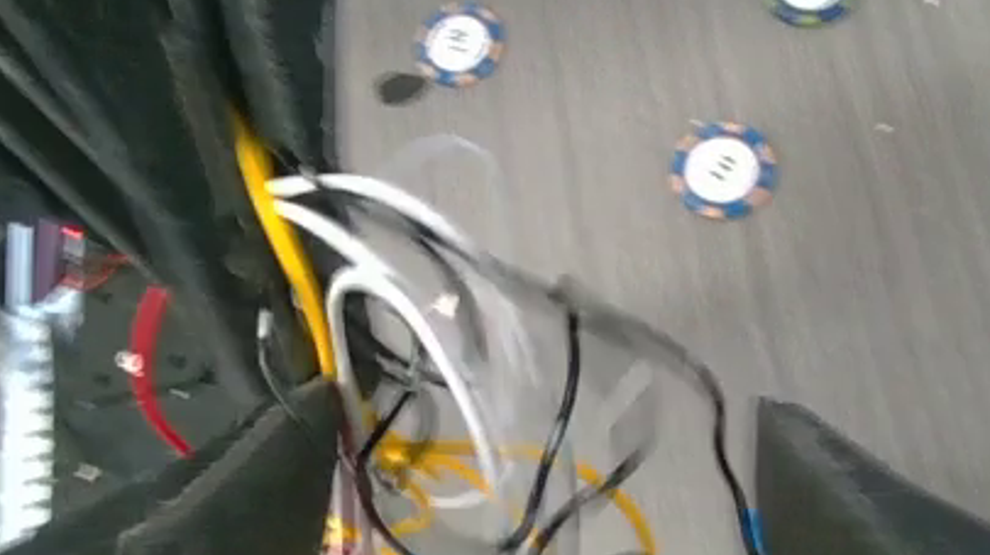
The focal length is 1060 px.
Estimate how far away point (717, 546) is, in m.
0.38
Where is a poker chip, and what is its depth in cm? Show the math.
Position in the image: (727, 160)
Opposite edges: (671, 171), (776, 171)
Size in the image = 776 - 671 = 105 px
True size ≈ 4.2 cm
Depth = focal length × true size / size in the image = 1060 × 4.2 / 105 = 42.4 cm
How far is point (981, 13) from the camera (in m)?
0.41
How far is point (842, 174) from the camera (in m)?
0.41
